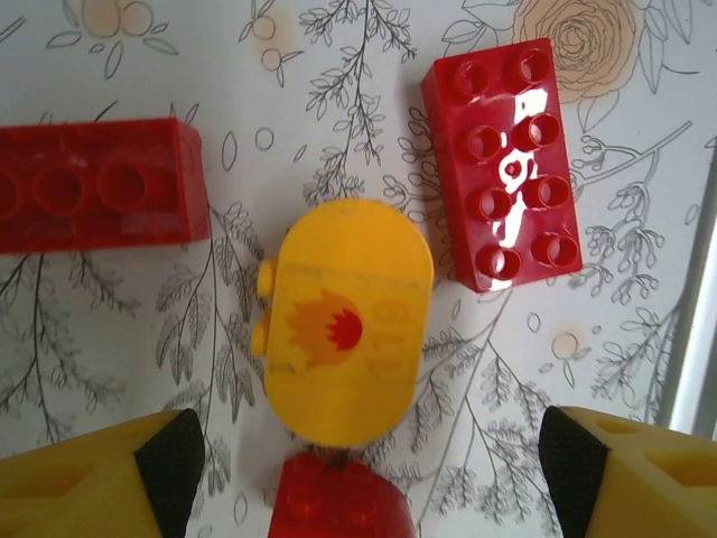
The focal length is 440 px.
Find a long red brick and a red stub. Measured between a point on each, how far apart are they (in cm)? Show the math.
Long red brick: at (95, 185), depth ≈ 11.0 cm
Red stub: at (340, 504), depth ≈ 12.4 cm
Gap in the image plane ≈ 10.8 cm
Depth gap = 12.4 − 11.0 = 1.4 cm
Straight-line distance = √(gap in the image plane² + depth gap²) = √(10.8² + 1.4²) = 10.9 cm
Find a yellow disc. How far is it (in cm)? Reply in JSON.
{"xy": [344, 319], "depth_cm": 10.7}
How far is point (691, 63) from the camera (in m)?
0.134
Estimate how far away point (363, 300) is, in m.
0.106
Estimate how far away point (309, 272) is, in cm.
10.5
